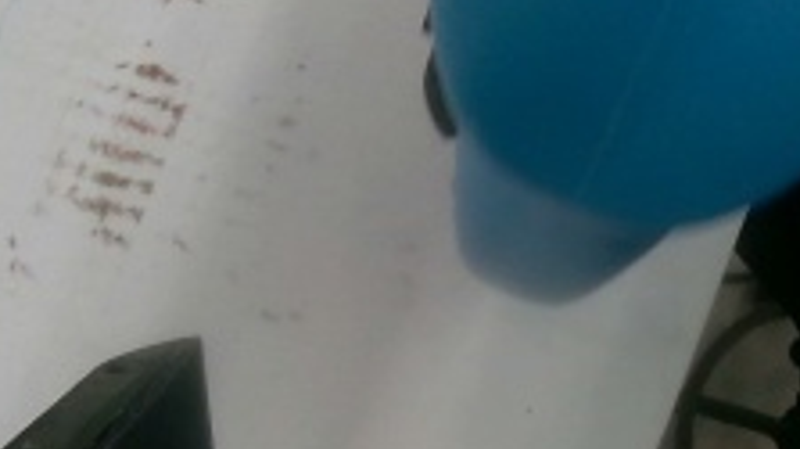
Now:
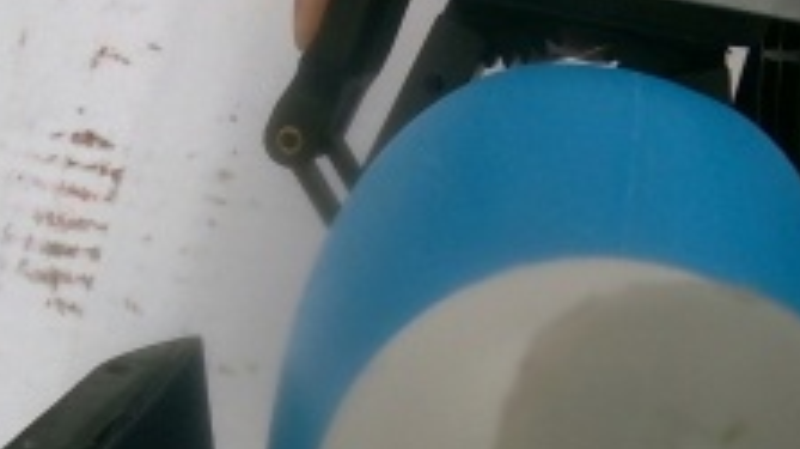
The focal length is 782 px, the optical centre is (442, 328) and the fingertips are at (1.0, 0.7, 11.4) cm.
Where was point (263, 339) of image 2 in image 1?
[309, 289]
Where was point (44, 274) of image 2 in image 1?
[93, 203]
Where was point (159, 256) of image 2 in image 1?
[212, 196]
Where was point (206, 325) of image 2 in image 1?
[251, 270]
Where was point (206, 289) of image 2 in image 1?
[255, 234]
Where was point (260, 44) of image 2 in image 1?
out of view
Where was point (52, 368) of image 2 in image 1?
[91, 298]
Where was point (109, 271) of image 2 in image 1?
[160, 206]
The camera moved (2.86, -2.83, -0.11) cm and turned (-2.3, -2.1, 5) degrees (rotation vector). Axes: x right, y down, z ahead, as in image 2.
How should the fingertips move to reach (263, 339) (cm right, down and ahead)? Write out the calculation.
In image 1: (309, 289)
Lens distortion: small
Corrected for the turn = (309, 289) rotated by (2.3, 2.1, -5) degrees = (334, 268)
Disparity in x = 334 - 263 = 71 px
Pixels from centre = 334 - 442 = -108 px
Depth = (focal length × move right - pixels from centre × move ahead) / disparity = (782 × 2.86 - (-108) × (-0.11)) / 71 = (2236.52 - 11.88) / 71 = 2224.64 / 71 = 31.3 cm
Right of the camera = (x - centre x) × depth / focal length = (263 - 442) × 31.3 / 782 = -7.2 cm
Down from the camera = (y - centre y) × depth / focal length = (339 - 328) × 31.3 / 782 = 0.4 cm
Offset = (right, down, depth) - fingertips = (-7.2, 0.4, 31.3) - (1.0, 0.7, 11.4) = (-8.2, -0.3, 19.9) cm
Between the fingers? no
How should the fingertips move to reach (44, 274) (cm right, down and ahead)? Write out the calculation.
In image 1: (93, 203)
Lens distortion: small
Corrected for the turn = (93, 203) rotated by (2.3, 2.1, -5) degrees = (114, 202)
Disparity in y = 202 - 274 = -72 px
Pixels from centre = 202 - 328 = -126 px
Depth = (focal length × move down - pixels from centre × move ahead) / disparity = (782 × (-2.83) - (-126) × (-0.11)) / (-72) = (-2213.06 - 13.86) / (-72) = -2226.92 / (-72) = 30.9 cm
Right of the camera = (x - centre x) × depth / focal length = (44 - 442) × 30.9 / 782 = -15.7 cm
Down from the camera = (y - centre y) × depth / focal length = (274 - 328) × 30.9 / 782 = -2.1 cm
Offset = (right, down, depth) - fingertips = (-15.7, -2.1, 30.9) - (1.0, 0.7, 11.4) = (-16.7, -2.8, 19.5) cm
Between the fingers? no
